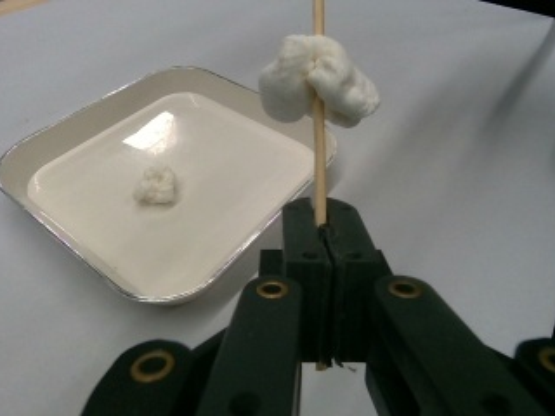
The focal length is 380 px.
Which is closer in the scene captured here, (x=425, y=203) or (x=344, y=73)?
(x=344, y=73)

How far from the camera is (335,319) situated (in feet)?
0.264

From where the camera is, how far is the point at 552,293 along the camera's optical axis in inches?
7.12

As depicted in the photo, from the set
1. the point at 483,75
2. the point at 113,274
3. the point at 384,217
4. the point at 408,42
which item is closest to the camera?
the point at 113,274

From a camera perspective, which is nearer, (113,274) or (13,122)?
(113,274)

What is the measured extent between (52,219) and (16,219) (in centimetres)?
2.1

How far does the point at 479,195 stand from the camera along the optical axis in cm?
22.4

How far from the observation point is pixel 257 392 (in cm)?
4.9

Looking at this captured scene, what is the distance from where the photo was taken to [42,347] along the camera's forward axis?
0.159 m

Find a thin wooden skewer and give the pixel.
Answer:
(319, 162)

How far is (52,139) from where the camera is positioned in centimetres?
22.8

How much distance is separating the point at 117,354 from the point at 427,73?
0.994ft

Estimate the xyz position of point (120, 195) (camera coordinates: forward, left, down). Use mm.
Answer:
(214, 90, -7)

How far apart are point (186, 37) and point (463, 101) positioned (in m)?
0.247

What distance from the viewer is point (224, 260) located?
0.615 ft

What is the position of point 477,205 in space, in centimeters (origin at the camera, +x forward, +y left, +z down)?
(21.8, -11.6, -0.2)

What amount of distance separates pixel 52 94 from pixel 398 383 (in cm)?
31.1

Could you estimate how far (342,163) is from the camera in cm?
23.9
